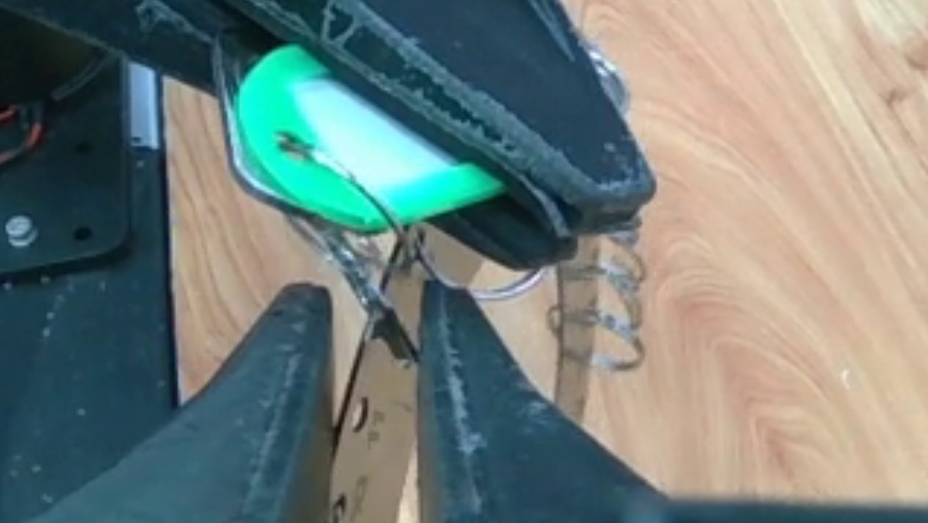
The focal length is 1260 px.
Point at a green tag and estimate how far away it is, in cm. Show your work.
Location: (299, 106)
Endpoints: (241, 89), (432, 217)
Size in pixels = sqrt((432 - 241)^2 + (217 - 89)^2) = 230 px
Physical size: about 2.3 cm
Depth = focal length * physical size / size in pixels = 1260 * 2.3 / 230 = 12.6 cm
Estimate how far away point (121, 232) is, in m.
0.43
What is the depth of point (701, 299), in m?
0.39
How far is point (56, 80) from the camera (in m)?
0.46
